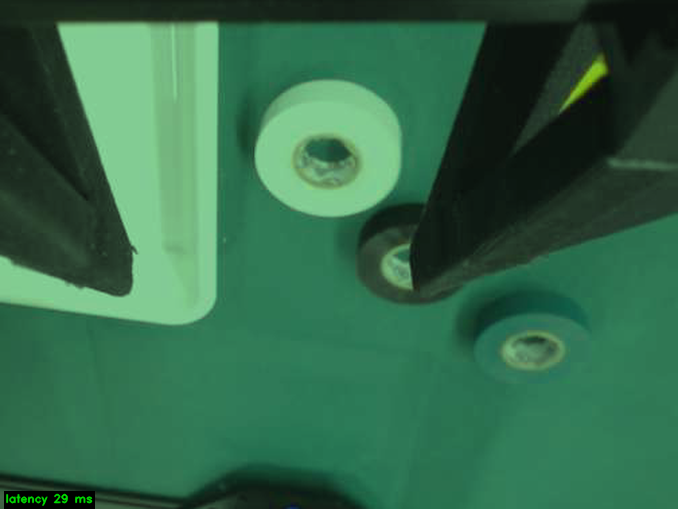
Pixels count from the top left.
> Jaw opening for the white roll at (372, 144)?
Looks like 3.0 inches.
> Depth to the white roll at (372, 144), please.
Maybe 17.4 inches.
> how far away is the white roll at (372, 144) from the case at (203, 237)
The distance is about 4.1 inches.
